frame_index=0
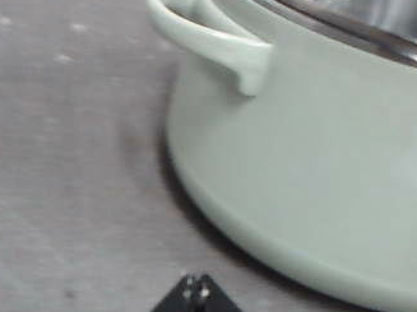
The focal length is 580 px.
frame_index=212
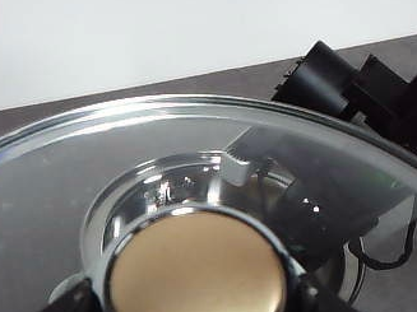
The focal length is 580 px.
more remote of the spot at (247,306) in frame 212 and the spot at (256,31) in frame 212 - The spot at (256,31) in frame 212
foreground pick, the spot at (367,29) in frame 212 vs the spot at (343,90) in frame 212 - The spot at (343,90) in frame 212
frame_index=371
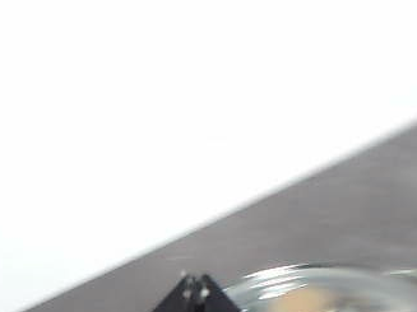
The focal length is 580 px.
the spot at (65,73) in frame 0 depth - 45.4 cm
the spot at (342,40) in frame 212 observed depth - 104.2 cm
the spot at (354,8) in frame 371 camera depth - 90.4 cm
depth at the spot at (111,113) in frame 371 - 76.1 cm
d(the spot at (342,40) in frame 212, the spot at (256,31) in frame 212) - 18.5 cm
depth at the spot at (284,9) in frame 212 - 94.1 cm
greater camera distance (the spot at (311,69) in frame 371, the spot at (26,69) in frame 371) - The spot at (311,69) in frame 371
